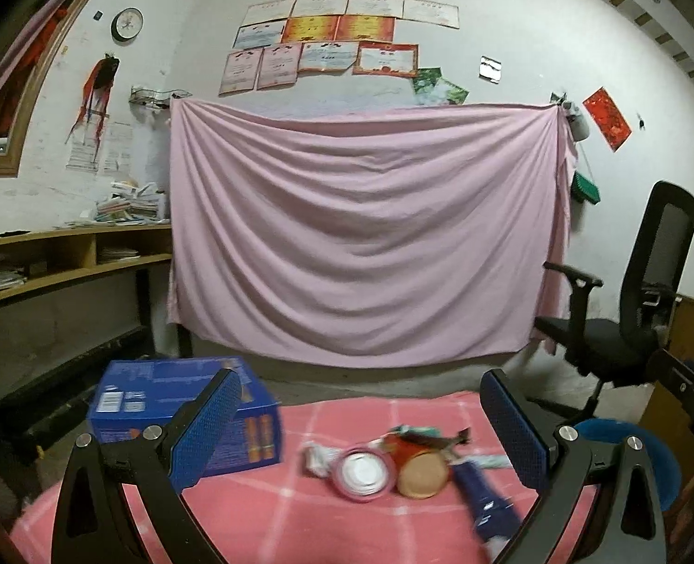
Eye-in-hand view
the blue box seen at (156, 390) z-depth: 21.0 centimeters
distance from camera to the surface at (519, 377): 111.1 centimeters
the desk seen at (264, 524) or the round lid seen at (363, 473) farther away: The round lid
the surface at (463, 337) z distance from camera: 108.2 centimeters
